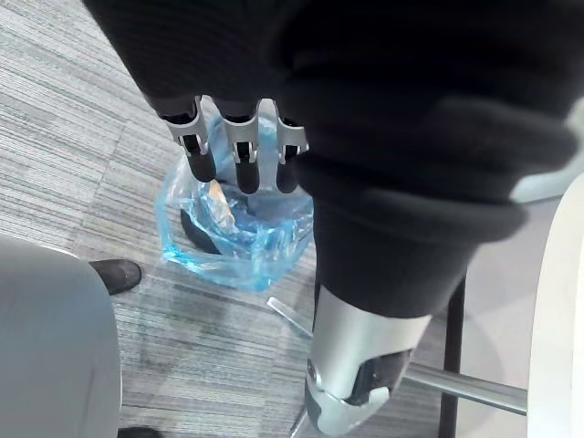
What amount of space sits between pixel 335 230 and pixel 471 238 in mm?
32

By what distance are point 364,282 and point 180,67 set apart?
0.237 ft

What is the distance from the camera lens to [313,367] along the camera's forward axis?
116 millimetres

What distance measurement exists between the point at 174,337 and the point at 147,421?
0.15 m

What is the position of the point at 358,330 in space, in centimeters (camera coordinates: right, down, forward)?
(1.9, 3.3, 8.9)

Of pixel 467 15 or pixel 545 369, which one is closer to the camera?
pixel 467 15

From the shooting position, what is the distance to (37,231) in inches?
18.64

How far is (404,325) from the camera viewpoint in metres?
0.09

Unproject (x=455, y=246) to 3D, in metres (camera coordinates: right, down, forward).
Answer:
(0.038, 0.005, 0.067)

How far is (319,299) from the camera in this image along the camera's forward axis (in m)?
0.10

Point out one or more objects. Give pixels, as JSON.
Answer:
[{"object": "blue bag", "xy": [239, 239]}]

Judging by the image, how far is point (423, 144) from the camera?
0.05 metres

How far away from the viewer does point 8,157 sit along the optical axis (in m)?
0.47

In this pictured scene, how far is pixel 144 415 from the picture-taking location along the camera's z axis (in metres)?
0.51

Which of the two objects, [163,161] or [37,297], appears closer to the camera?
[37,297]

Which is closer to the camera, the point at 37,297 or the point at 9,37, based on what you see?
the point at 37,297

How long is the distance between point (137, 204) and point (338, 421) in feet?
1.85

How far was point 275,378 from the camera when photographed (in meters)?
0.64
